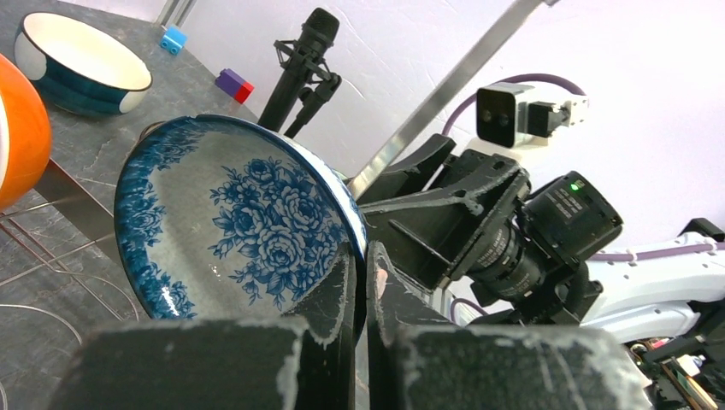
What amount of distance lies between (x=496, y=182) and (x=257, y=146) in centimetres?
15.0

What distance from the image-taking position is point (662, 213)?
611mm

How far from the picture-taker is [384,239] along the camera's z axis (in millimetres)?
225

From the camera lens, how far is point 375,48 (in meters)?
0.66

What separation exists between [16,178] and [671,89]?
762mm

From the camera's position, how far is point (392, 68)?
65.8cm

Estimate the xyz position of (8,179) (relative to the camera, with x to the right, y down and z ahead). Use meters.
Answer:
(-0.182, -0.013, 0.186)

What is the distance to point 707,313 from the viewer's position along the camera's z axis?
410 mm

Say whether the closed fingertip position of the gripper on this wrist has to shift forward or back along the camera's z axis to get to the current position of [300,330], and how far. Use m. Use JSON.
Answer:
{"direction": "back", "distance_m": 0.115}

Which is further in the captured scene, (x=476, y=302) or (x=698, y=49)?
(x=476, y=302)

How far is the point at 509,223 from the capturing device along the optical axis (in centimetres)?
27.9

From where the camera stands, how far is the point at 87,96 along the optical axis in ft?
1.17

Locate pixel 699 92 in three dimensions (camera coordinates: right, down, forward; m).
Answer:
(0.499, -0.171, 0.551)

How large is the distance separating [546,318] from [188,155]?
0.31 meters

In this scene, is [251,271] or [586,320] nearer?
[251,271]

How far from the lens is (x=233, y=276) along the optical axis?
0.623 ft

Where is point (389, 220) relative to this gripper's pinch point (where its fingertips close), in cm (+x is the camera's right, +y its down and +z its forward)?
(1.5, -1.0, 7.3)

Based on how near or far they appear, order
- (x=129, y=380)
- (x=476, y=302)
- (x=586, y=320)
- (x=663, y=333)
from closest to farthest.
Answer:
(x=129, y=380), (x=586, y=320), (x=663, y=333), (x=476, y=302)

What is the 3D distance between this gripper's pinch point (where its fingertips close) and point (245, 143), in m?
0.07

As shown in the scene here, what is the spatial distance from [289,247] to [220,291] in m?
0.04

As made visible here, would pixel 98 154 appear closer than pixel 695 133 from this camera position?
Yes

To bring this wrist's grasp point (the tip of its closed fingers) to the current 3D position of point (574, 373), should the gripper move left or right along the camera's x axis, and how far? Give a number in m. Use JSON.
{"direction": "right", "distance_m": 0.019}

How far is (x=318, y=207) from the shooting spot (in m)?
0.17

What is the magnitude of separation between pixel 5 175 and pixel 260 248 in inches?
5.13

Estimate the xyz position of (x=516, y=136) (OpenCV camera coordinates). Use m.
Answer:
(0.105, -0.050, 0.261)

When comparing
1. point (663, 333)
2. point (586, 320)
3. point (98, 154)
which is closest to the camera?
point (586, 320)

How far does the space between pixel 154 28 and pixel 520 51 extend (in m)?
0.64
